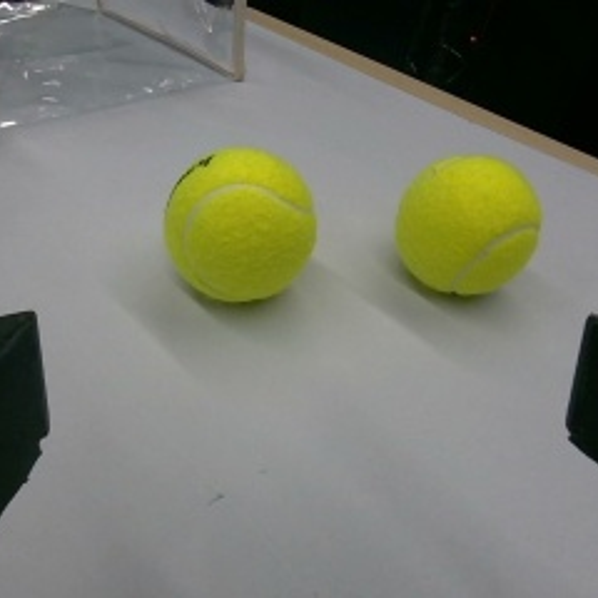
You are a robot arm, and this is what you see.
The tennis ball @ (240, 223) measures 6.1 cm across.
